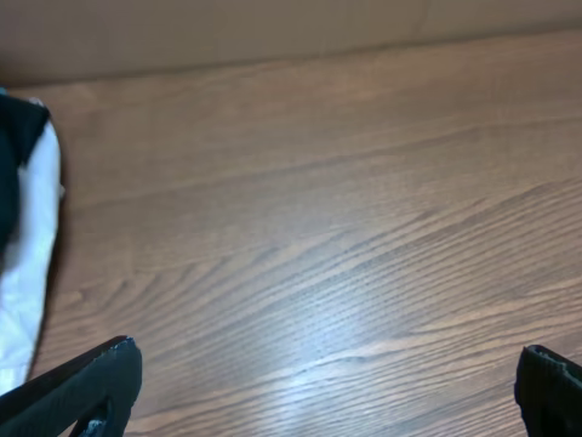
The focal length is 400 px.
[request] Not the pixel distance, the real one: how far is the spot at (509, 128) from the spot at (411, 88)? [inches] Leave out the unit.
[reply] 5.7
[request] Say which is nearer to the lens: the spot at (169, 142) or the spot at (9, 288).
[reply] spot at (9, 288)
[request] Could you estimate how far the spot at (411, 88) is from the camera? [inches] Leave out the unit.
[reply] 20.6
